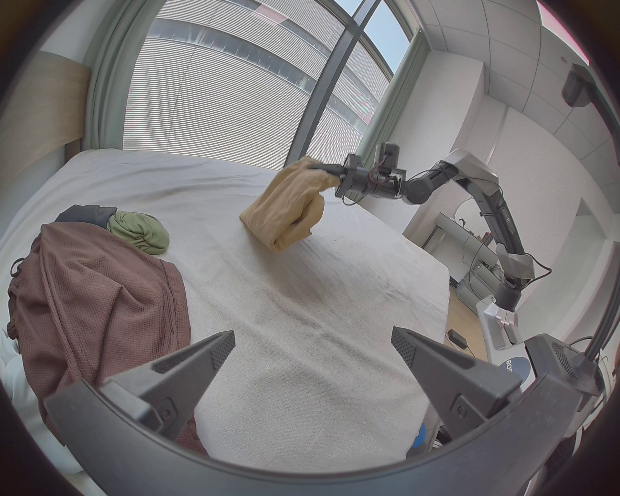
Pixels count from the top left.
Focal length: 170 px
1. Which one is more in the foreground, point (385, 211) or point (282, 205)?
Point (282, 205)
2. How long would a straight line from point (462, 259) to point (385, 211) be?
147.4 centimeters
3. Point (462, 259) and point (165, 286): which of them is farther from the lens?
Point (462, 259)
